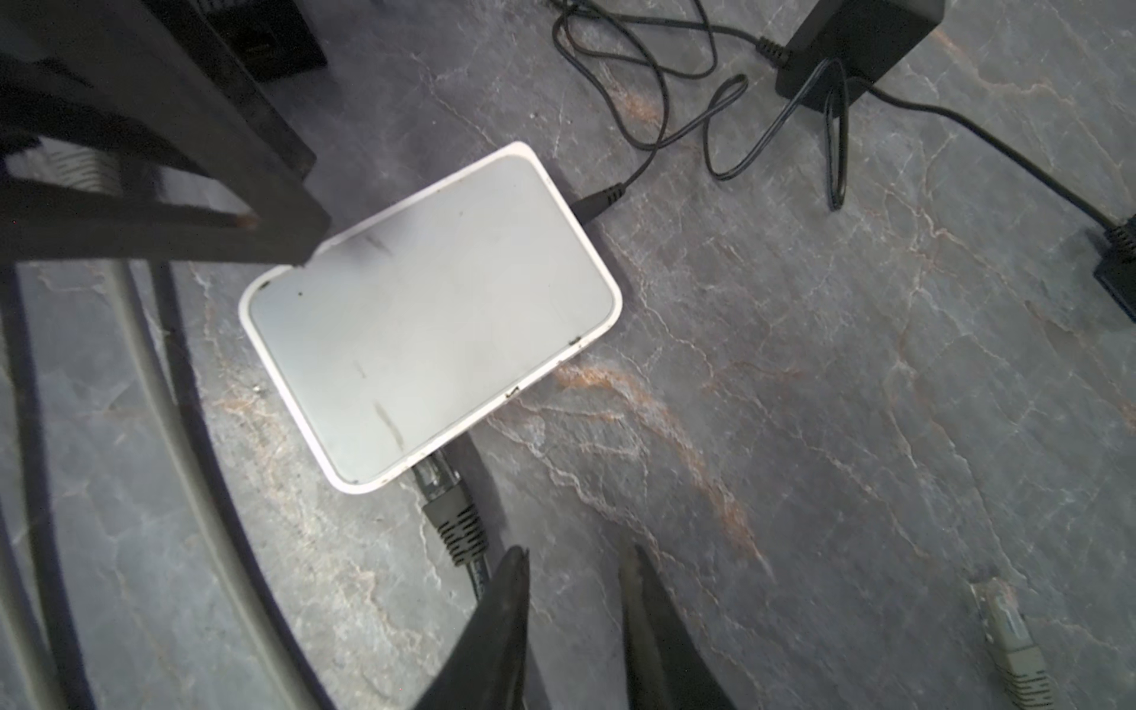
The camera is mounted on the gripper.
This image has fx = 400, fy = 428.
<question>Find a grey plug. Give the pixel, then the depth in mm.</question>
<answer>[448, 511], 129 millimeters</answer>
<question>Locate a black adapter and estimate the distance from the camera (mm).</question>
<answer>[860, 44], 157 millimeters</answer>
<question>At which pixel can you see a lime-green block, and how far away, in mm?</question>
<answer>not in this picture</answer>
